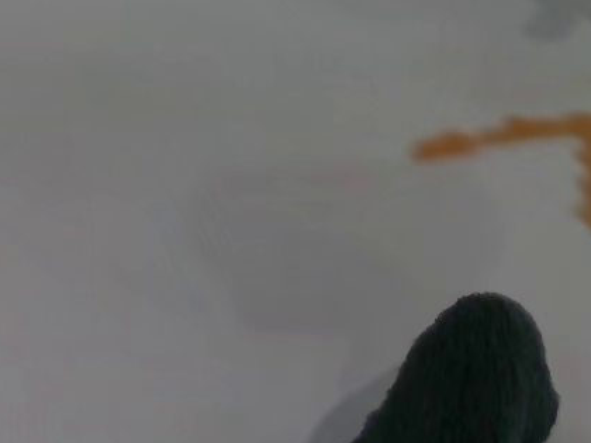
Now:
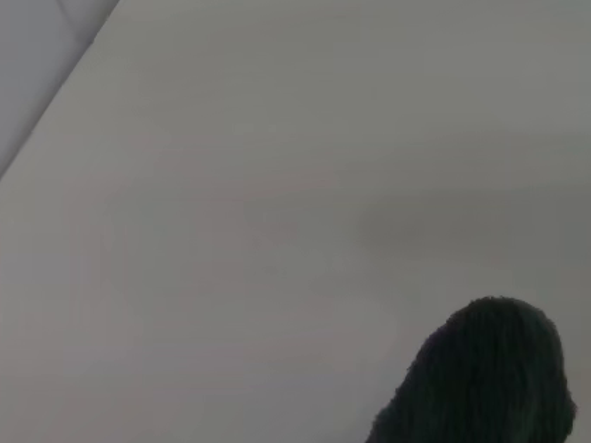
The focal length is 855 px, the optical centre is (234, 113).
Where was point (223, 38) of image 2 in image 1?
out of view
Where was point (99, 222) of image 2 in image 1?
out of view
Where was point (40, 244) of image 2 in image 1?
out of view
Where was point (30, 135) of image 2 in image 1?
out of view
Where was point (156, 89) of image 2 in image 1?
out of view
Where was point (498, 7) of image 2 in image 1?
out of view
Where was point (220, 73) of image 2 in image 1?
out of view
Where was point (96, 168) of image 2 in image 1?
out of view
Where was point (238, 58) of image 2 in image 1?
out of view
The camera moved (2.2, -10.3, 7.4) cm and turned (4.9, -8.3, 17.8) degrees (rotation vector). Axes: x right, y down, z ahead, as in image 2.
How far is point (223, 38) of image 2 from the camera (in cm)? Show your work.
Same point in image 1: out of view, so can't triangulate
Depth by eye ~ 42.9 cm
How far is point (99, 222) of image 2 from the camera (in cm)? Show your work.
Same point in image 1: out of view, so can't triangulate
Depth by eye ~ 35.8 cm
